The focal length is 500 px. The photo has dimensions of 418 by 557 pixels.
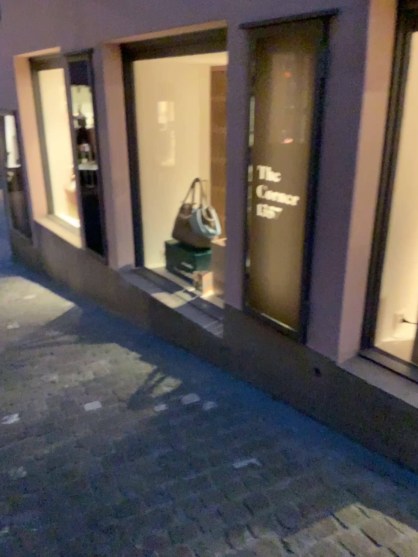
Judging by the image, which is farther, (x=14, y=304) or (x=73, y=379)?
(x=14, y=304)

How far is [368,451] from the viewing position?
2159mm

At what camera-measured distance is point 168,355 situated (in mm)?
3329

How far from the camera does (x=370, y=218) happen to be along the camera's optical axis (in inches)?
84.5

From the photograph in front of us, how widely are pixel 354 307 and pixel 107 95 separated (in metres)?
2.52

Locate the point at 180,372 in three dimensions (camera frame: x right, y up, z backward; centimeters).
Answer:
(-18, -57, -305)

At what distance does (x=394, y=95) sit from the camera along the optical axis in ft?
6.68

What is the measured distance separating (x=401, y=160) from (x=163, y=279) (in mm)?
2047

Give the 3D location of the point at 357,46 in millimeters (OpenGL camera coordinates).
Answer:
(549, 861, -1829)

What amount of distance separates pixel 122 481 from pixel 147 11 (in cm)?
252

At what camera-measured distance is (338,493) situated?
1.91 metres

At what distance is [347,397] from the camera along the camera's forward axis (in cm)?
223

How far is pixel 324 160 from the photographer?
79.3 inches

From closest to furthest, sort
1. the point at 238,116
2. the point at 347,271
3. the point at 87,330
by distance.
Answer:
the point at 347,271, the point at 238,116, the point at 87,330

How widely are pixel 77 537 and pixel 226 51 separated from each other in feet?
7.13

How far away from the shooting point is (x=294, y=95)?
81.5 inches

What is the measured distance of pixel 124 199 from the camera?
13.1 feet

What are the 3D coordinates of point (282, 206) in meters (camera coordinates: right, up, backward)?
(0.34, 0.33, -2.28)

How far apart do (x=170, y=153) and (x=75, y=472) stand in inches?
109

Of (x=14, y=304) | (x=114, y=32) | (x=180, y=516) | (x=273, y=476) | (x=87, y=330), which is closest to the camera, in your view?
(x=180, y=516)

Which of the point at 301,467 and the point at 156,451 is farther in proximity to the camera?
the point at 156,451

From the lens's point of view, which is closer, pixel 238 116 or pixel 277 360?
pixel 238 116

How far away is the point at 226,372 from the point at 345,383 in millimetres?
921
